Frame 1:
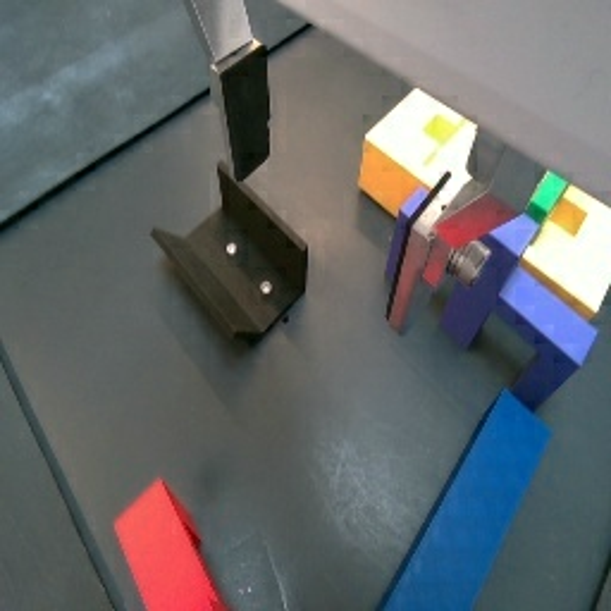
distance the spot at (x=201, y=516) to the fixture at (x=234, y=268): 16.9 centimetres.
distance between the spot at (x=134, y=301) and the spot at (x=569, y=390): 39.3 centimetres.
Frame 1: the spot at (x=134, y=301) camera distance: 35.2 centimetres.
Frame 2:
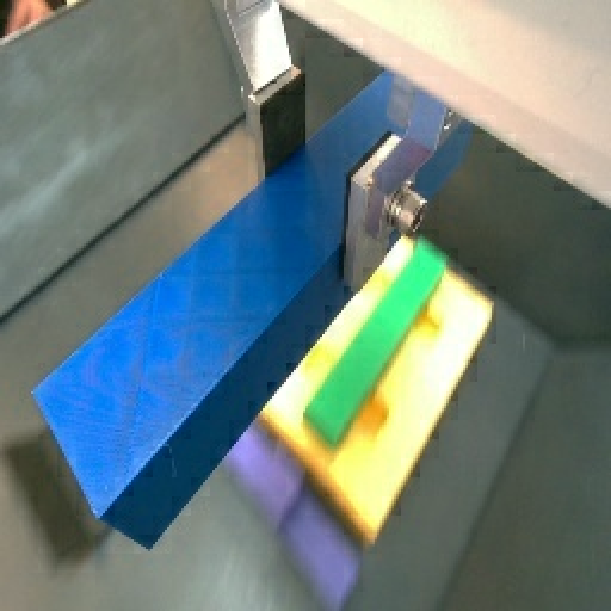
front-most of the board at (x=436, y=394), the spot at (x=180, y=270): The spot at (x=180, y=270).
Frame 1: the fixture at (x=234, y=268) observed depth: 36.2 centimetres.
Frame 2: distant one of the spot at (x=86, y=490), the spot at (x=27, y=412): The spot at (x=27, y=412).
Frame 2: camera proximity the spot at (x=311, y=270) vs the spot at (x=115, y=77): The spot at (x=311, y=270).
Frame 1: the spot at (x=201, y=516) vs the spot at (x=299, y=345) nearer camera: The spot at (x=201, y=516).
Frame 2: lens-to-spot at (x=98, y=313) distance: 47.6 centimetres.
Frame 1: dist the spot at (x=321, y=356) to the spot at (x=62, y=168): 33.2 centimetres.
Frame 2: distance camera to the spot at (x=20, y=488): 35.1 centimetres.
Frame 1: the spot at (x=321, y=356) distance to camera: 32.8 centimetres.
